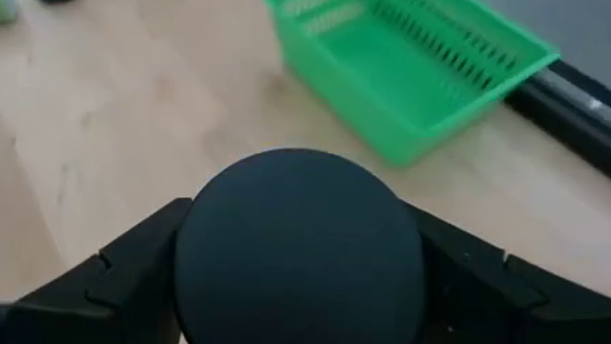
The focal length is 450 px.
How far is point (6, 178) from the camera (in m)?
0.295
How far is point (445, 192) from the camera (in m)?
0.273
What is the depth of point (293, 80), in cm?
33.5
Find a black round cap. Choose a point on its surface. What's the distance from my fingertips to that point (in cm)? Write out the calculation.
Where the fingertips would meet: pixel (286, 215), depth ~ 10.9 cm
Black round cap: pixel (299, 256), depth ~ 7.5 cm
Forward = object depth - fingertip depth = 7.5 - 10.9 = -3.4 cm
Right of the fingertips ~ -0.1 cm
Down from the fingertips ~ 0.1 cm
Distance = sqrt(forward**2 + right**2 + down**2) = sqrt((-3.4)**2 + (-0.1)**2 + 0.1**2) = 3.4 cm
